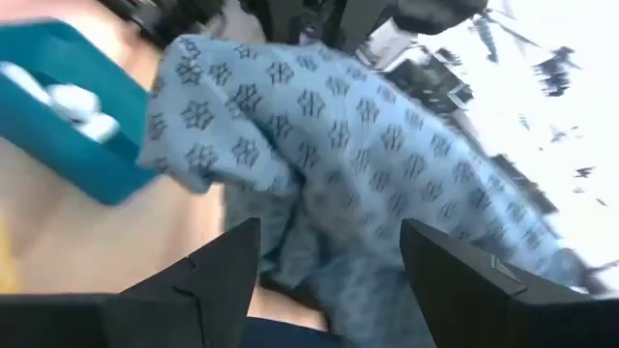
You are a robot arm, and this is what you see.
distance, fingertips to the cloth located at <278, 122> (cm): 4
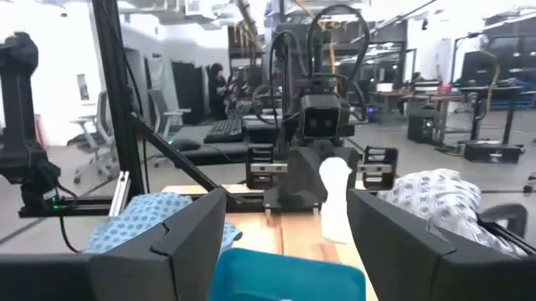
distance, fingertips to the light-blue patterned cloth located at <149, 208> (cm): 39
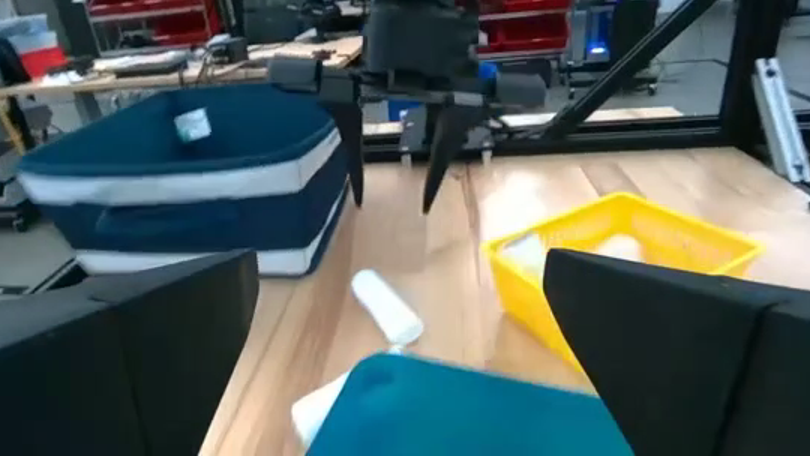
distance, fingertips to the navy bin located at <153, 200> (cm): 34
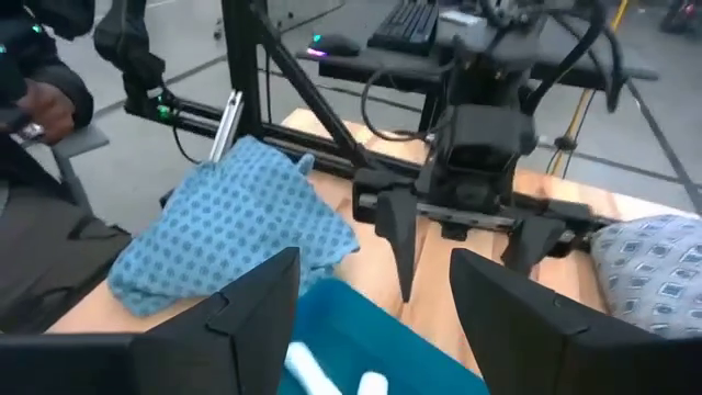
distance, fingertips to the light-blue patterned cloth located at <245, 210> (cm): 30
